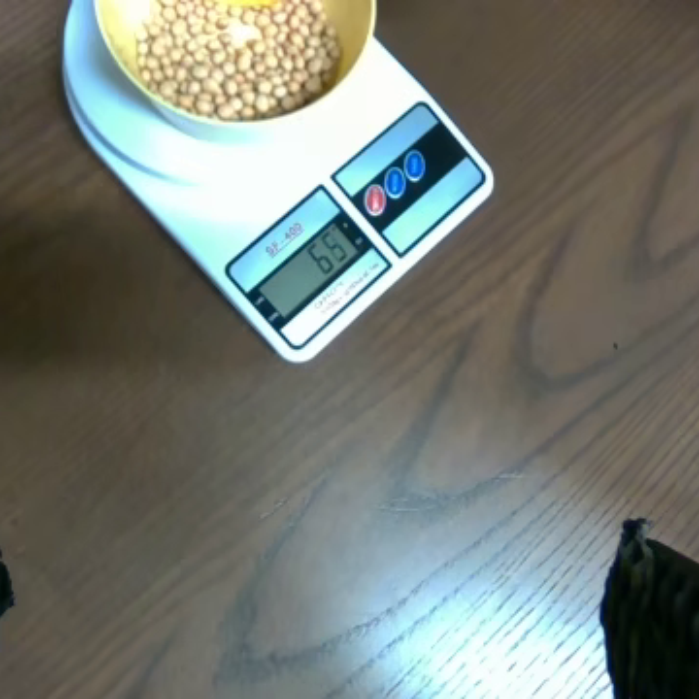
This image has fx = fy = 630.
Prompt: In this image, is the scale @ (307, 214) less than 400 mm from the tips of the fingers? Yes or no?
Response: Yes.

